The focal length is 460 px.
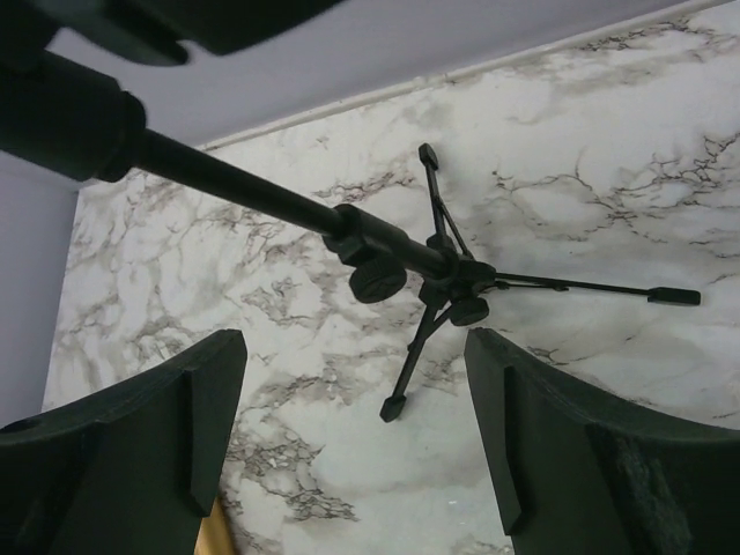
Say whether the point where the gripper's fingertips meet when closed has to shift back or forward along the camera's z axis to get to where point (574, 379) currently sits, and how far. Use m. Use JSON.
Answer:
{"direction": "back", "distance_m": 0.052}

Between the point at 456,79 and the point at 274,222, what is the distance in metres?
0.201

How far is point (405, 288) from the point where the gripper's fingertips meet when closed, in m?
0.188

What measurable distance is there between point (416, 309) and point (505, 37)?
20.0 cm

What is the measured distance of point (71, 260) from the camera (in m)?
0.655

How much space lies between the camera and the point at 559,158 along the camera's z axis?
287 mm

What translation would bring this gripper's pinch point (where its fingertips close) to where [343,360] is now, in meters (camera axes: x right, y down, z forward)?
(-0.017, 0.043, 0.206)

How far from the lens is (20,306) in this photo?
2.143 feet

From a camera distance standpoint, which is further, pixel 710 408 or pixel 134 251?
pixel 134 251

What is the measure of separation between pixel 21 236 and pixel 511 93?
2.316ft

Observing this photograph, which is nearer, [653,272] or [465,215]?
[653,272]

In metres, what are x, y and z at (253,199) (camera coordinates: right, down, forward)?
(-0.035, -0.024, 0.134)

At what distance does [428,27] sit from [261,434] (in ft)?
1.133

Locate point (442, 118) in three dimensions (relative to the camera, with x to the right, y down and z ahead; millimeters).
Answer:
(52, -121, 341)

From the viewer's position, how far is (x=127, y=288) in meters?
0.553

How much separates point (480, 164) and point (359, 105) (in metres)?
0.136

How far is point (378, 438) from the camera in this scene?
326mm

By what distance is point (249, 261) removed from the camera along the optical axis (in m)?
0.435

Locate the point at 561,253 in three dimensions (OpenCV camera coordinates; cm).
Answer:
(11.5, -1.6, 27.7)

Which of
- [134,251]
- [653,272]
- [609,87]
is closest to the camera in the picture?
[653,272]

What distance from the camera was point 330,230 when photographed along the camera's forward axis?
6.40 inches

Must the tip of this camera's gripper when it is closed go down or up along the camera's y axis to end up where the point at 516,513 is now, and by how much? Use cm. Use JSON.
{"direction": "down", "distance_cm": 3.3}

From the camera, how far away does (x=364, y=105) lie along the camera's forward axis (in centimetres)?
38.7

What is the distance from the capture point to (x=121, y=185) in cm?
60.4

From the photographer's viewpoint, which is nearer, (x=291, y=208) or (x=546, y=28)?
(x=291, y=208)

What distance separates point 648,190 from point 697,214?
2.8 centimetres

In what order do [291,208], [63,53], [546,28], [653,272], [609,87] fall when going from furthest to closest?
[63,53] > [546,28] > [609,87] > [653,272] > [291,208]
